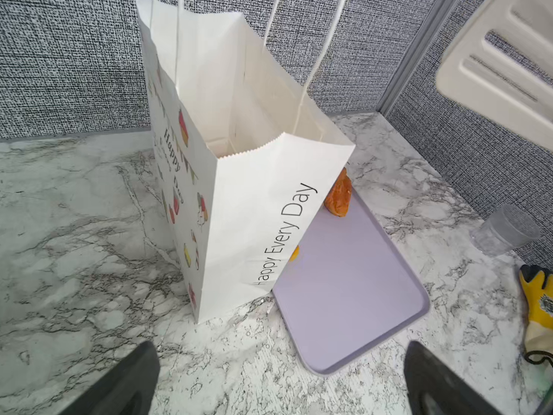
**Question:** the paper bag at 259,199 or the spot at 67,154 nearer to camera
**Answer:** The paper bag at 259,199.

**Question:** How far from the camera would you say the spot at 7,403 is? I need it in inches. Roughly is fine.
**Answer:** 10 in.

**Question:** camera to the spot at 79,204 distance pls
I need it in inches. Roughly is fine.
**Answer:** 15 in.

**Question:** In the actual world, the spot at 512,241 is how far from the paper bag at 259,199? I need it in inches. Roughly is fine.
**Answer:** 24 in.

